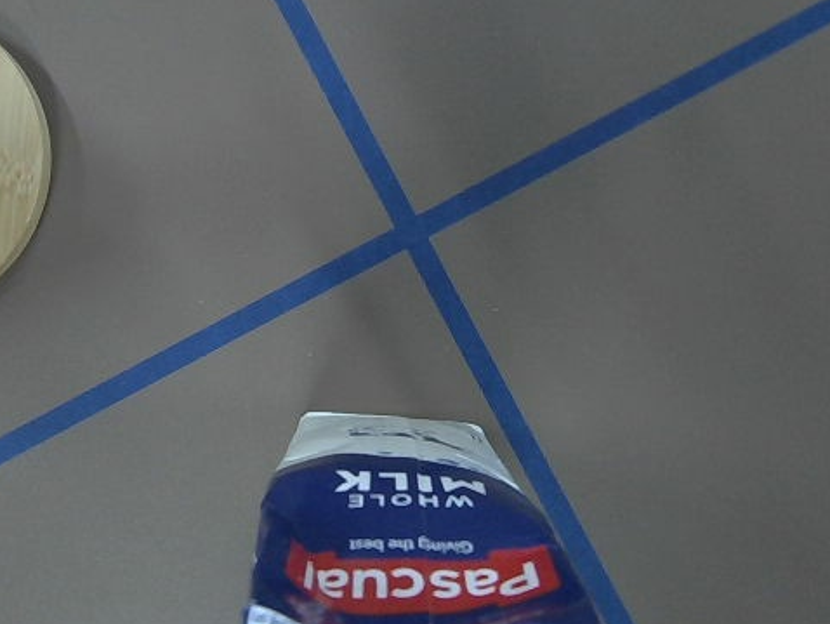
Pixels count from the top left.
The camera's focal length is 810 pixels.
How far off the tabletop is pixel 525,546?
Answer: 155 mm
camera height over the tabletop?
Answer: 331 mm
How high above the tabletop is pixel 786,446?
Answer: 0 mm
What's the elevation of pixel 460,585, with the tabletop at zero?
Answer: 164 mm
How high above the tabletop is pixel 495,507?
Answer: 141 mm
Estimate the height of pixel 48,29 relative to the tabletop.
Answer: 0 mm
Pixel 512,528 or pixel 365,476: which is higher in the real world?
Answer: Pixel 512,528
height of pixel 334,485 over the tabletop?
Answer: 132 mm
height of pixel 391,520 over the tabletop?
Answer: 146 mm
